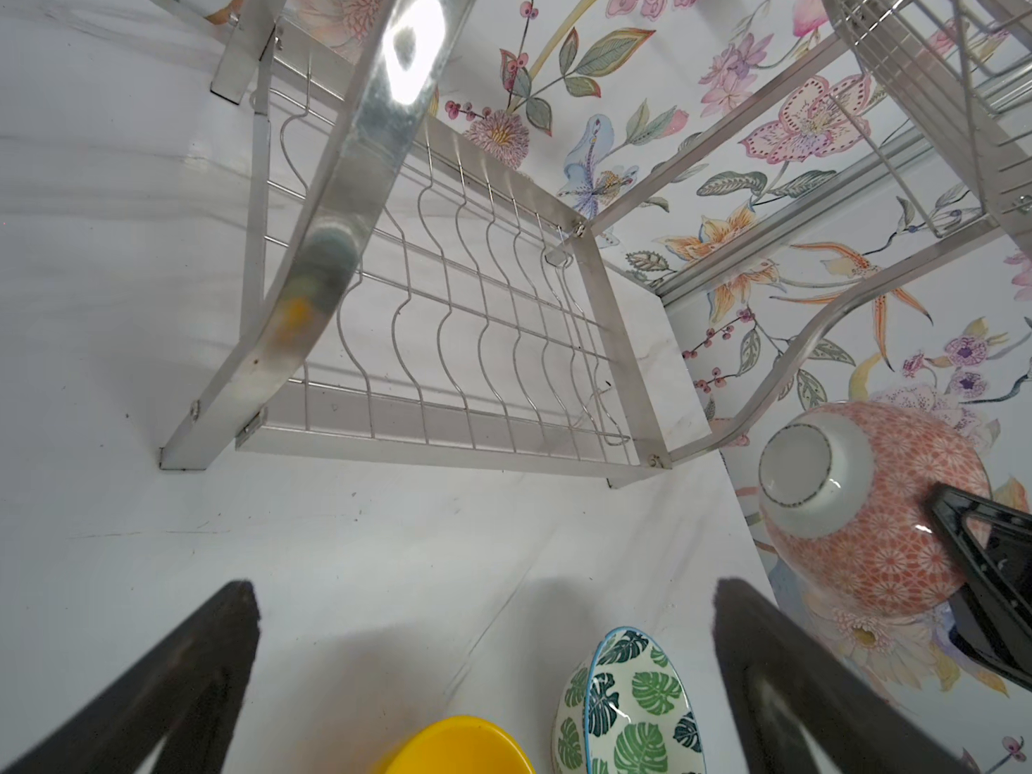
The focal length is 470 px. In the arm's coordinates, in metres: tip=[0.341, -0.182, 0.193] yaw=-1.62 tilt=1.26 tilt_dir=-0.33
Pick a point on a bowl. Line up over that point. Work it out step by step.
Bowl: at (871, 515)
Where the gripper would land: (203, 686)
Error right in the picture: about 0.229 m
Error up in the picture: about 0.066 m
Picture right, in the arm's axes = (cos(yaw), sin(yaw)) = (cos(-1.62), sin(-1.62)) = (-0.049, -0.999)
Picture up, in the arm's axes = (-sin(yaw), cos(yaw)) = (0.999, -0.049)
Move = error right * picture right + error up * picture up = 0.229 * (-0.049, -0.999) + 0.066 * (0.999, -0.049) = (0.055, -0.232) m
Target = tip + move = (0.341, -0.182) + (0.055, -0.232) = (0.396, -0.414) m
Length of the move = sqrt(0.055^2 + (-0.232)^2) = 0.238 m
Lined up before moving (within 0.02 m)? 0.238 >= 0.02, so no
